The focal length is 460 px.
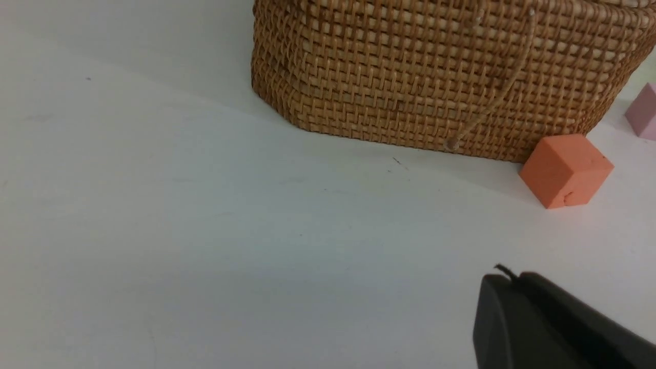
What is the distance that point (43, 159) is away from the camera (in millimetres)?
248

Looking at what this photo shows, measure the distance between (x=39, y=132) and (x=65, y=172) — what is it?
37 millimetres

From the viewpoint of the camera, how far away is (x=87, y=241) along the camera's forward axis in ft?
0.719

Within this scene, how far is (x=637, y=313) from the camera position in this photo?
263 millimetres

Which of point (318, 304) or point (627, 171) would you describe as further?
point (627, 171)

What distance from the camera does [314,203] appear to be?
10.58 inches

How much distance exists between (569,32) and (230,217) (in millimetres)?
208

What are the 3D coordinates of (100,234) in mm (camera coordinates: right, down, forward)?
(-111, 21, 223)

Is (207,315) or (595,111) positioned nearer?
(207,315)

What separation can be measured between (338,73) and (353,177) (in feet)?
0.212

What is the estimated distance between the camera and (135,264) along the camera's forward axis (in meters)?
0.216

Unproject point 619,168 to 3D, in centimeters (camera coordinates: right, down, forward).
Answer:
(22.5, -1.7, 36.4)

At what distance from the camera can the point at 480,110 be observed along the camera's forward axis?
0.937 ft

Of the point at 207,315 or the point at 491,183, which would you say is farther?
the point at 491,183

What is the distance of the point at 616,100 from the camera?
0.426 m

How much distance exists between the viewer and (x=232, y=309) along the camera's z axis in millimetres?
210

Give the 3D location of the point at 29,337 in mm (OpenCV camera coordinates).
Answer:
(-119, 58, 183)

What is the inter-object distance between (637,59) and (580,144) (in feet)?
0.188

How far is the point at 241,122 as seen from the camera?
0.307 m

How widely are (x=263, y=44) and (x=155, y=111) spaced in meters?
0.081

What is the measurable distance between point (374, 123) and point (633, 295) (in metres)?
0.184
